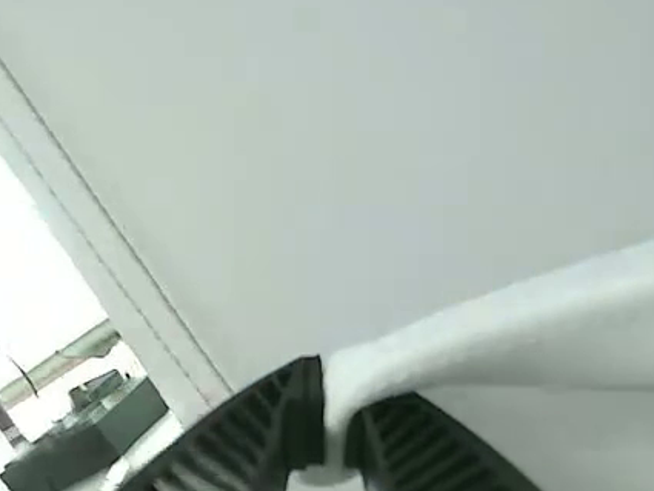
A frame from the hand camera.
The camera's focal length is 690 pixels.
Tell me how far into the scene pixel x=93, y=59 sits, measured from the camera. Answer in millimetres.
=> Pixel x=93, y=59 sits about 486 millimetres away.
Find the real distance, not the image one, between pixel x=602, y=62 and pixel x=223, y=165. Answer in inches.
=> Estimated: 9.8 inches.
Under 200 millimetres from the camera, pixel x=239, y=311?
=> No
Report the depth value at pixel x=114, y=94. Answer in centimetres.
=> Approximately 48.8 centimetres.
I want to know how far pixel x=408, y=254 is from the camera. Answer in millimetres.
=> Somewhere near 453 millimetres.
